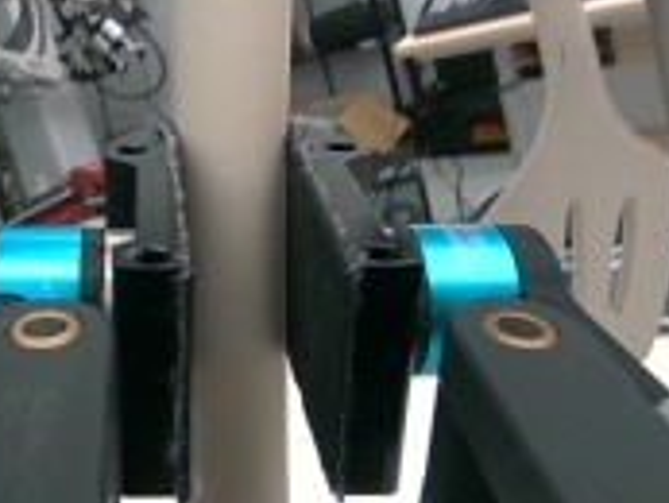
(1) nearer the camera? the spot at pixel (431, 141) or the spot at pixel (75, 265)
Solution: The spot at pixel (75, 265).
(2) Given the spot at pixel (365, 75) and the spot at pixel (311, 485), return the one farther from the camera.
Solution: The spot at pixel (365, 75).
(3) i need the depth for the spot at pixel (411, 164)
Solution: 1.92 meters.
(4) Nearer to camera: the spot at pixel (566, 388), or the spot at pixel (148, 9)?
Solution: The spot at pixel (566, 388).
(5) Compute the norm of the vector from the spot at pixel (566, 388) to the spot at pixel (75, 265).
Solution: 0.04 meters.
